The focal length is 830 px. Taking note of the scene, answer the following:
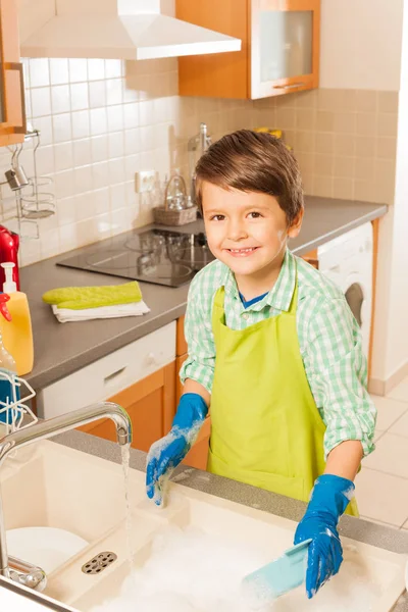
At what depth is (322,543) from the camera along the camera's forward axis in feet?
3.76

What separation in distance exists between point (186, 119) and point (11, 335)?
1.85 metres

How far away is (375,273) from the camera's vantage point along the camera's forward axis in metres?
3.82

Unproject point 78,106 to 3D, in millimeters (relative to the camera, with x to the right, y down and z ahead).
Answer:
(-448, -710, 2947)

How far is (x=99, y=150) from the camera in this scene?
3092 millimetres

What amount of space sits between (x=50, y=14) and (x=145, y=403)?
1243mm

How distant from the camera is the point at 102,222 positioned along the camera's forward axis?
3188 mm

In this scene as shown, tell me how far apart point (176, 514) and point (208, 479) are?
0.10m

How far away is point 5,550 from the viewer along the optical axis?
3.69ft

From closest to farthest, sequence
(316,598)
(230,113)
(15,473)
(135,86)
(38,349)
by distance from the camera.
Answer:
(316,598) → (15,473) → (38,349) → (135,86) → (230,113)

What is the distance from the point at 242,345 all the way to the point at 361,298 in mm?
2211

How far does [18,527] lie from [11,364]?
382 mm

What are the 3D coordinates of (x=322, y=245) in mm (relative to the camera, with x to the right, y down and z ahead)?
(471, -241, 3281)

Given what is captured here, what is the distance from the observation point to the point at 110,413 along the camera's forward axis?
117 centimetres

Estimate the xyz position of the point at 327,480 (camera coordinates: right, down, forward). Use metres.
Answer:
(0.19, 0.27, 1.28)

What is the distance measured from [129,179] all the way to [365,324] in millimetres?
1292

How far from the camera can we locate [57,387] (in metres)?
2.09

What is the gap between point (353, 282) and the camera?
11.8 ft

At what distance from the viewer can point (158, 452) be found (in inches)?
55.7

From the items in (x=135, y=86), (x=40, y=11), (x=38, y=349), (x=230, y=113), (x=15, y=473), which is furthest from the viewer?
(x=230, y=113)

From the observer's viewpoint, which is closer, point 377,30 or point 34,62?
point 34,62

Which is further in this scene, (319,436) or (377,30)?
(377,30)

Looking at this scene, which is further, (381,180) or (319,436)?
(381,180)
